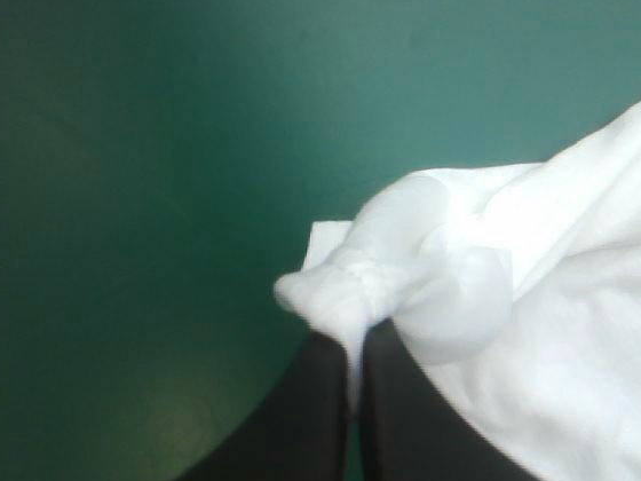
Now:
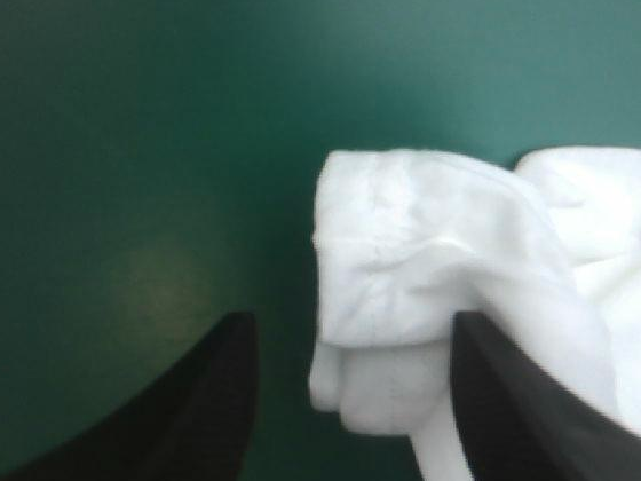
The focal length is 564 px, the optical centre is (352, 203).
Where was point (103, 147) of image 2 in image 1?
[164, 197]
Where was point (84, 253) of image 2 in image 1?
[152, 263]
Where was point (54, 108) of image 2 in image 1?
[137, 179]
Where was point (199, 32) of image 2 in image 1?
[217, 129]
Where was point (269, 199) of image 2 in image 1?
[260, 217]
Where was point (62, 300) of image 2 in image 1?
[138, 294]
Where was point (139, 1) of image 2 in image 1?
[185, 117]
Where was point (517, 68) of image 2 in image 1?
[389, 129]
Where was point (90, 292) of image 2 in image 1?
[156, 287]
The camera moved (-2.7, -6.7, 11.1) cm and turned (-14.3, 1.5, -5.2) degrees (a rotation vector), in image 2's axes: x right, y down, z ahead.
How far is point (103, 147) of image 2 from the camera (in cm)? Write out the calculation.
In image 1: (164, 197)
Lens distortion: small
With the camera's turn undone = (164, 197) rotated by (14.3, -1.5, 5.2) degrees = (148, 33)
Parallax in y = 33 - 147 = -114 px
Pixels from centre = 33 - 203 = -170 px
Depth = (focal length * move down - pixels from centre * move ahead) / parallax = (564 * (-6.7) - (-170) * 11.1) / (-114) = (-3778.8 - (-1887)) / (-114) = -1891.8 / (-114) = 16.6 cm
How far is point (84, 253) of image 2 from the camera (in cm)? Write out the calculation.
In image 1: (152, 263)
Lens distortion: small
With the camera's turn undone = (152, 263) rotated by (14.3, -1.5, 5.2) degrees = (135, 102)
Parallax in y = 102 - 253 = -151 px
Pixels from centre = 102 - 203 = -101 px
Depth = (focal length * move down - pixels from centre * move ahead) / parallax = (564 * (-6.7) - (-101) * 11.1) / (-151) = (-3778.8 - (-1121.1)) / (-151) = -2657.7 / (-151) = 17.6 cm
